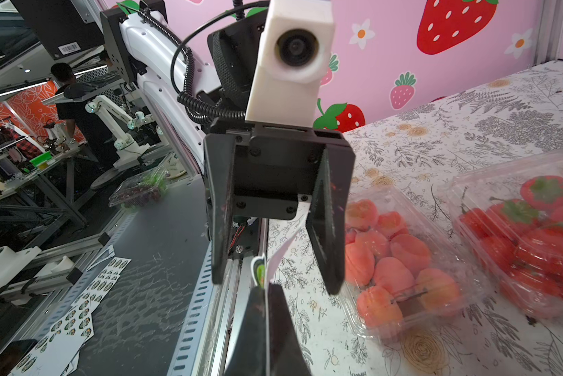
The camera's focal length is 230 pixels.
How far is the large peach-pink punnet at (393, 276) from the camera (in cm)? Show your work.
True span ≈ 3.6 cm
Opposite edges: (386, 289), (401, 263)
Apparent span = √((401 - 386)² + (289 - 263)²) = 30 px
Distance from the camera = focal length · true span / apparent span = 230 · 3.6 / 30 = 27.6 cm
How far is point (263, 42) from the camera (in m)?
0.12
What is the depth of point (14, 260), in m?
0.70
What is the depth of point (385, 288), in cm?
25.7
